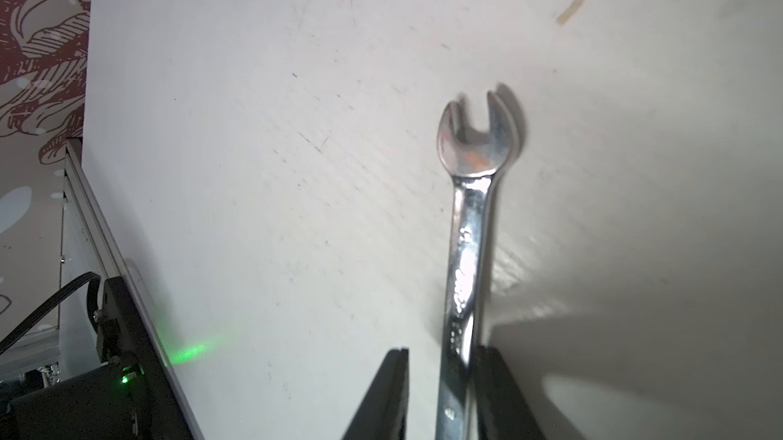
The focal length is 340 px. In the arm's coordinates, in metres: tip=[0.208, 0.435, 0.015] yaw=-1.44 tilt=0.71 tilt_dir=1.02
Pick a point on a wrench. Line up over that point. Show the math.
Wrench: at (473, 159)
Spot straight below the gripper: (439, 366)
Error right in the picture ≈ 0.010 m
Error up in the picture ≈ 0.054 m
Picture right, in the arm's axes = (cos(yaw), sin(yaw)) = (cos(-1.44), sin(-1.44)) = (0.130, -0.991)
Picture up, in the arm's axes = (-sin(yaw), cos(yaw)) = (0.991, 0.130)
Move = error right × picture right + error up × picture up = 0.010 × (0.130, -0.991) + 0.054 × (0.991, 0.130) = (0.055, -0.003) m
Goal = tip + move = (0.208, 0.435) + (0.055, -0.003) = (0.263, 0.432) m
Distance to move = √(0.055² + (-0.003)²) = 0.055 m
Lined up before moving (within 0.02 m)? 0.055 ≥ 0.02, so no
